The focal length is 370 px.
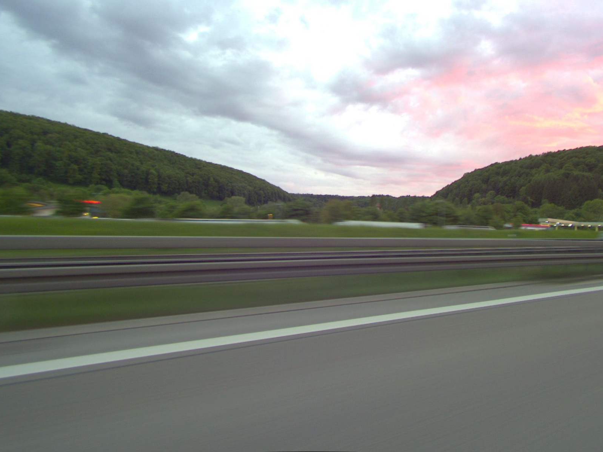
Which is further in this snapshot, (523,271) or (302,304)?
(523,271)

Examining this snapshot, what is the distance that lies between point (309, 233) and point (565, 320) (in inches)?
1054

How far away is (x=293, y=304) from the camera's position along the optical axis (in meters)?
6.81

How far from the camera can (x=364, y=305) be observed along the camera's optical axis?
283 inches

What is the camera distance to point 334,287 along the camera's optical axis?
7530mm

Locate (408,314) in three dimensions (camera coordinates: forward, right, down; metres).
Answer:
(6.57, 1.92, 1.52)

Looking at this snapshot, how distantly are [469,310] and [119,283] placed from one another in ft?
20.1

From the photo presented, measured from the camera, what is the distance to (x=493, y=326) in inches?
232

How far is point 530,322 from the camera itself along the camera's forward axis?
6.10 meters

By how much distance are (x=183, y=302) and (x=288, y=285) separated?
8.35ft

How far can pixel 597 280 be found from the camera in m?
11.8

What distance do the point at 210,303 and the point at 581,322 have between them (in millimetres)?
6336

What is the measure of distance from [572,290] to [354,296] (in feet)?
20.9

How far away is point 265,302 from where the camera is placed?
6861mm

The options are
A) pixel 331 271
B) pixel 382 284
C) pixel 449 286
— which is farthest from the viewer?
pixel 449 286

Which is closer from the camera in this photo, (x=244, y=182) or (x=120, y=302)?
(x=120, y=302)

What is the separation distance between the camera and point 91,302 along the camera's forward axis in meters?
5.71

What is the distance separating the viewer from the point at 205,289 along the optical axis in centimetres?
754

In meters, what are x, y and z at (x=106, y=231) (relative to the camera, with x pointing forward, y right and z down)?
(25.03, -12.89, 0.35)

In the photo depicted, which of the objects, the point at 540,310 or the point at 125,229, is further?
the point at 125,229

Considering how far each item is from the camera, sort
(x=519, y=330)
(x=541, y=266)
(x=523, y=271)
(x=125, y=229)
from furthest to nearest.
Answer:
(x=125, y=229) → (x=523, y=271) → (x=541, y=266) → (x=519, y=330)

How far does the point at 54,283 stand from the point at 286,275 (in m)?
3.52

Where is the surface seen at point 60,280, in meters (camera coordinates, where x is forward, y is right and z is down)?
(5.27, -3.34, 0.73)
